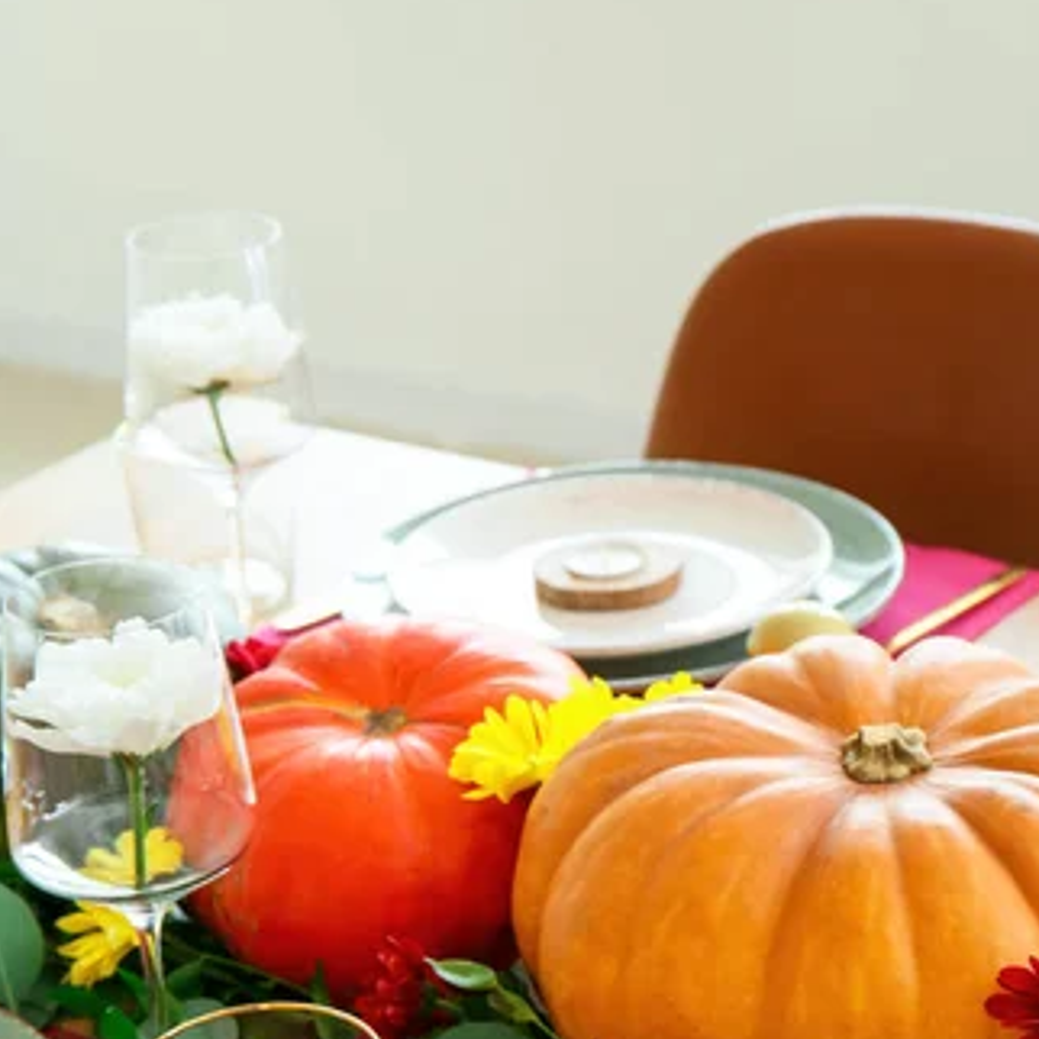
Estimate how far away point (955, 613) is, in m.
1.78
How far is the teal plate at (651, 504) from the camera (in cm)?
176.1
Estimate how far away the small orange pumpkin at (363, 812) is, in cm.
141.8
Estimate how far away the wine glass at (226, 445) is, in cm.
169.1
